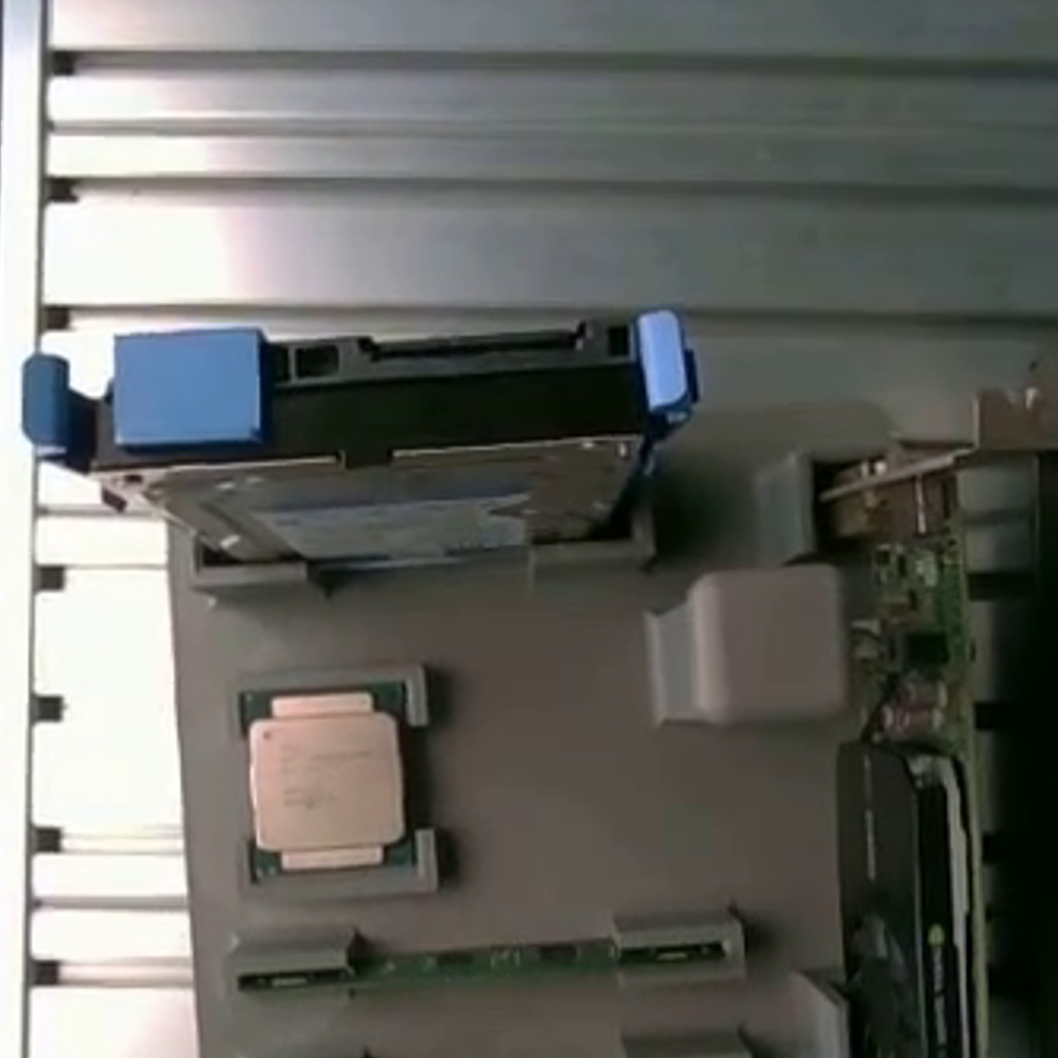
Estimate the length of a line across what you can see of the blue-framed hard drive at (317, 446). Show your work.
Physical size ≈ 11.3 cm
Edges: (47, 458), (673, 432)
Size in pixels = sqrt((673 - 47)^2 + (458 - 432)^2) = 627 px
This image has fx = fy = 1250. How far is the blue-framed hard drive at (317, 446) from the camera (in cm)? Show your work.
Depth = focal length * physical size / size in pixels = 1250 * 11.3 / 627 = 22.5 cm
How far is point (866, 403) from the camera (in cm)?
38.1
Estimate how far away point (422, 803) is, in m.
0.37
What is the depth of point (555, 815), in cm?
36.7
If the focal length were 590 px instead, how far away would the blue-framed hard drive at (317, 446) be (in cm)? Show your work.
Depth = focal length * physical size / size in pixels = 590 * 11.3 / 627 = 10.6 cm
